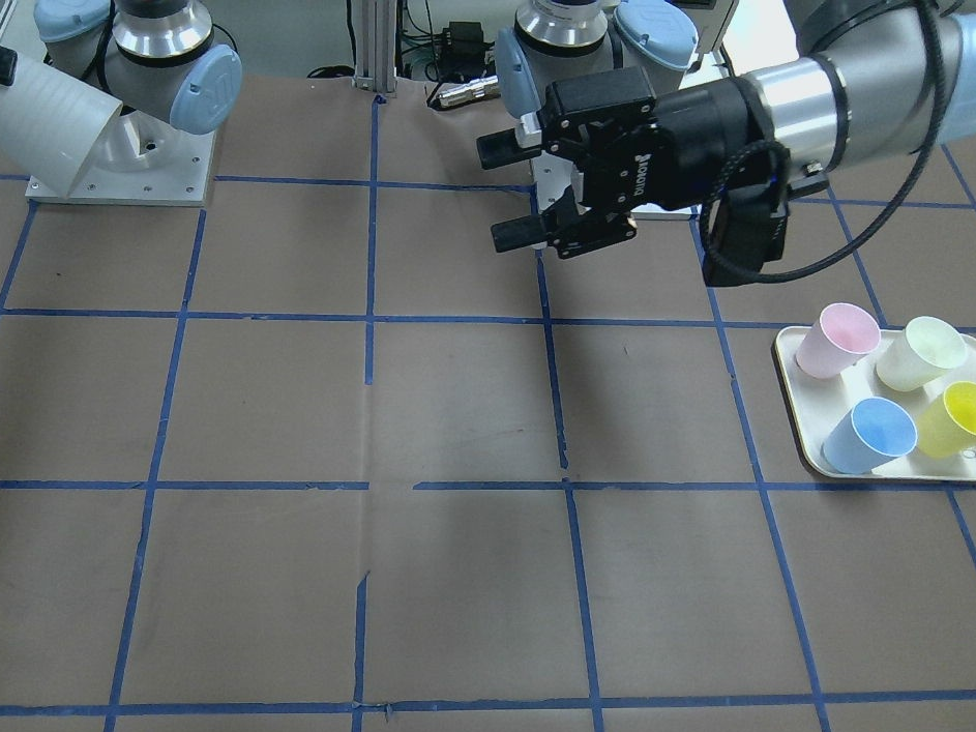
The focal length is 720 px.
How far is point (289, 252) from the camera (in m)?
1.023
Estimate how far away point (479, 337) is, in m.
0.963
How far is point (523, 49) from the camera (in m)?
0.911
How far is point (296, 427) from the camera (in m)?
0.885
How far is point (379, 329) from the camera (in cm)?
95.9
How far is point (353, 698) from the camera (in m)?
0.739
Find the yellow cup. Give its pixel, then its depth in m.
(966, 413), 0.884 m
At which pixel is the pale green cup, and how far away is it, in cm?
(928, 347), 93.1 cm
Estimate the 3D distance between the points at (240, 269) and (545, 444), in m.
0.479
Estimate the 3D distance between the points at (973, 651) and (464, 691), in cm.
56.7
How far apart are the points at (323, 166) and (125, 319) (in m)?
0.376
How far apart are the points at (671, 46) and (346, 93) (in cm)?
51.3
